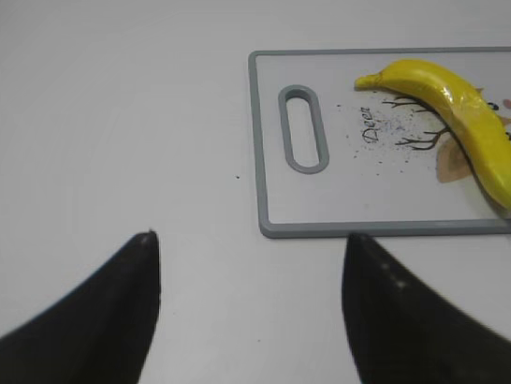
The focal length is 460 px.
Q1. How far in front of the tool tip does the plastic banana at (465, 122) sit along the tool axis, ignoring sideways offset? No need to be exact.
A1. roughly 29 cm

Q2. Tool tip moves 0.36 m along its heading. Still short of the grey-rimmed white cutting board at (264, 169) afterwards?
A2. no

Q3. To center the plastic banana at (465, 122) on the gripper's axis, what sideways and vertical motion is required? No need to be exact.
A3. 19 cm to the right, then 5 cm down

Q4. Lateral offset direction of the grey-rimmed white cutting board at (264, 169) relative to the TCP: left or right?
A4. right

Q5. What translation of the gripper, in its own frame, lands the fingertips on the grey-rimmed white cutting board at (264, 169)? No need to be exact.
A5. 1 cm to the right, then 9 cm down, then 27 cm forward

